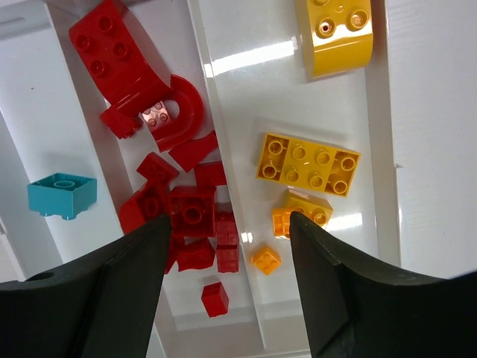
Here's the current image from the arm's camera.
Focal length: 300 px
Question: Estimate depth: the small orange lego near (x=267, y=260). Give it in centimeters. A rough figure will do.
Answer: The small orange lego near (x=267, y=260) sits about 23 centimeters away.

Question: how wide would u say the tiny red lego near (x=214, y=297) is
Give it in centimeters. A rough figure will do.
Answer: I'd say 2 centimeters.

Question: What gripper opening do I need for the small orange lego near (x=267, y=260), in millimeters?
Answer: Looks like 18 millimeters.

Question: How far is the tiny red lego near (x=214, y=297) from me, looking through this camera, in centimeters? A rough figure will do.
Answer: 23 centimeters, roughly.

